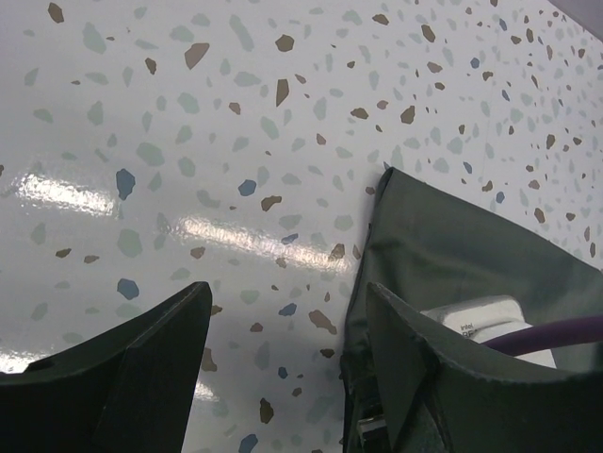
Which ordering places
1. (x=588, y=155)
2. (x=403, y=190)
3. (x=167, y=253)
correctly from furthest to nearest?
(x=588, y=155) → (x=403, y=190) → (x=167, y=253)

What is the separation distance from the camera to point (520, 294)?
0.406 meters

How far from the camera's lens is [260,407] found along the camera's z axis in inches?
11.13

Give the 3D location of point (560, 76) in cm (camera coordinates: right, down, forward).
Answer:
(34.0, -20.5, 48.8)

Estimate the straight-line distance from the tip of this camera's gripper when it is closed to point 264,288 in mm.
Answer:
149

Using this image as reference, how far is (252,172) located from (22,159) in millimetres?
153

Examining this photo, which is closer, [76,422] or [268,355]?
[76,422]

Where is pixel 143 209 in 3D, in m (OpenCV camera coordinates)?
(-0.117, -0.015, 0.261)

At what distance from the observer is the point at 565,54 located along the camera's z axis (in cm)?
49.8

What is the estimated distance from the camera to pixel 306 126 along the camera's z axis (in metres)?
0.322

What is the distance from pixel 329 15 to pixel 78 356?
357 millimetres

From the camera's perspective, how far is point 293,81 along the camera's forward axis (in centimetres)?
32.1

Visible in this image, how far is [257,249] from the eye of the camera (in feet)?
0.963

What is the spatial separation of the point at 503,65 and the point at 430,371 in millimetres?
480

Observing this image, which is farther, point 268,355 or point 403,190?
point 403,190

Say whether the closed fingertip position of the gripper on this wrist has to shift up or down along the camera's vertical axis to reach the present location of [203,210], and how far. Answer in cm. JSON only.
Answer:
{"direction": "up", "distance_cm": 3.8}

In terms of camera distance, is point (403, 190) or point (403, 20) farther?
point (403, 20)

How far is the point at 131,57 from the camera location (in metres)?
0.267

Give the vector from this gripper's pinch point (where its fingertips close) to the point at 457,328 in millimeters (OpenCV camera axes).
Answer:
(71, 17, 5)

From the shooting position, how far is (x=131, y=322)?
0.328 feet

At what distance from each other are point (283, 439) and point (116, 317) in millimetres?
158

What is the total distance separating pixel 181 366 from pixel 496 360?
0.288ft

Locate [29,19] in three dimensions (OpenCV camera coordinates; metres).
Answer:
(-0.185, -0.140, 0.243)

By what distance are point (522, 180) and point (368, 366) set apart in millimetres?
313

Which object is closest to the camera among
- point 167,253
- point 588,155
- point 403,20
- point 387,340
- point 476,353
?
point 476,353

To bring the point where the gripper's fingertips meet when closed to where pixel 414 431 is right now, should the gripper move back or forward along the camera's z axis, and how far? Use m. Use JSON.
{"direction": "back", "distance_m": 0.060}

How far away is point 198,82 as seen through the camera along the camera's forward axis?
28.5 cm
